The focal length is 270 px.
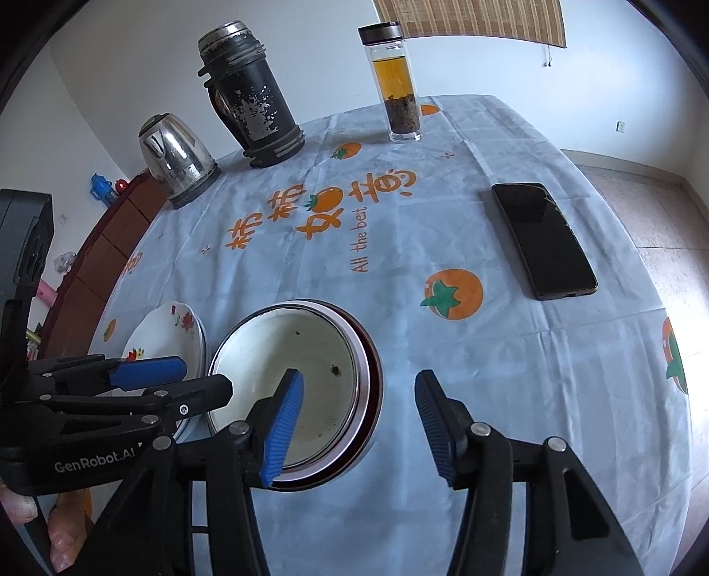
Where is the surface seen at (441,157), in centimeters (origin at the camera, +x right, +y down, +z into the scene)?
(12.4, -21.6, 34.5)

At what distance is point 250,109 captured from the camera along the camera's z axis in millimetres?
377

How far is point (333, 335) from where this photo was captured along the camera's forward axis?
0.162m

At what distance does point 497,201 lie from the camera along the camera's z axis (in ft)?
0.877

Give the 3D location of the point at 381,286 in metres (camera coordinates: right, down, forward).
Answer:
(0.022, -0.017, 0.251)

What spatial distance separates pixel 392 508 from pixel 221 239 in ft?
1.351

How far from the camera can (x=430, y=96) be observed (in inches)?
20.53

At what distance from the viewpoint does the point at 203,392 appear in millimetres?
119

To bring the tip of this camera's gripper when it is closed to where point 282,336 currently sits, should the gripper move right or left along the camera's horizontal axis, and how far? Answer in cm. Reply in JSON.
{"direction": "left", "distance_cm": 5.2}

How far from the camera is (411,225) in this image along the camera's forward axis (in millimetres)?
283

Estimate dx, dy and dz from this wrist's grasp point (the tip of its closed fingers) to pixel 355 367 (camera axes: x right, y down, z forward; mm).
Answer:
(-2, -3, 13)

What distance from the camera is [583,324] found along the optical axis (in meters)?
0.174

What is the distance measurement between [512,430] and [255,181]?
543 mm

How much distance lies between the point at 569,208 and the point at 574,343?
17.8cm

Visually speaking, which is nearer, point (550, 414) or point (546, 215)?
point (550, 414)

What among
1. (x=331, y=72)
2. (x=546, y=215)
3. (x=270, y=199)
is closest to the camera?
(x=546, y=215)

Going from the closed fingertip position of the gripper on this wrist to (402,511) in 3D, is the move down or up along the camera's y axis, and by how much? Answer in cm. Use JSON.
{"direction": "down", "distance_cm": 10.7}

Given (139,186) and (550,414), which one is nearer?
(550,414)

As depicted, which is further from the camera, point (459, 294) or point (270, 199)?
point (270, 199)

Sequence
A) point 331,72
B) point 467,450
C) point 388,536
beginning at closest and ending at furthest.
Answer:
point 467,450
point 388,536
point 331,72

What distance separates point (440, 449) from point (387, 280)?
0.189 m

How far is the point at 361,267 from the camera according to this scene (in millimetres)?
271

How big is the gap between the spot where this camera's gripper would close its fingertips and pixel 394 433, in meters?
0.081

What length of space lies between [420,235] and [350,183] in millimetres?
154

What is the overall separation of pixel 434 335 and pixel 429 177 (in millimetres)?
226

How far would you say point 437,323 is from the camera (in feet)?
0.711

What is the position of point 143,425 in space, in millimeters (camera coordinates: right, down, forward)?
(-76, 43, 67)
